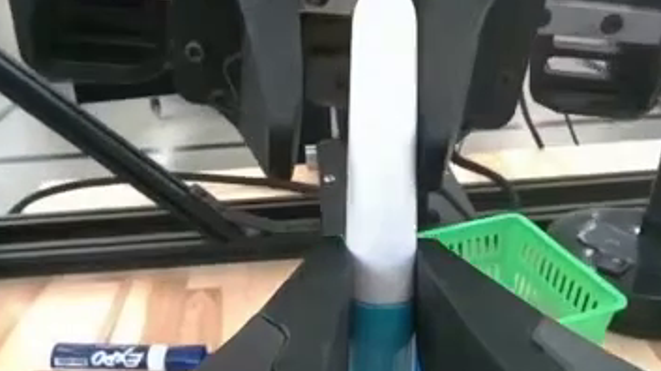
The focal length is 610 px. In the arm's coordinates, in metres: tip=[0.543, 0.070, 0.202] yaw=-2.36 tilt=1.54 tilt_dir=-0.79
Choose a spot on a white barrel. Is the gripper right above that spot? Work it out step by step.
White barrel: at (381, 135)
Spot straight below the gripper: (379, 256)
Error right in the image ≈ -0.001 m
Error up in the image ≈ -0.009 m, after correcting for the viewing angle (in raw pixels, the point is above the landing spot)
Image right, in the arm's axes = (cos(yaw), sin(yaw)) = (cos(-2.36), sin(-2.36)) = (-0.710, -0.704)
Image up, in the arm's axes = (-sin(yaw), cos(yaw)) = (0.704, -0.710)
Move = error right × image right + error up × image up = -0.001 × (-0.710, -0.704) + (-0.009) × (0.704, -0.710) = (-0.006, 0.007) m
Target = tip + move = (0.543, 0.070) + (-0.006, 0.007) = (0.537, 0.077) m
Distance to move = √((-0.006)² + 0.007²) = 0.009 m
Lined up (within 0.02 m)? 0.009 < 0.02, so yes
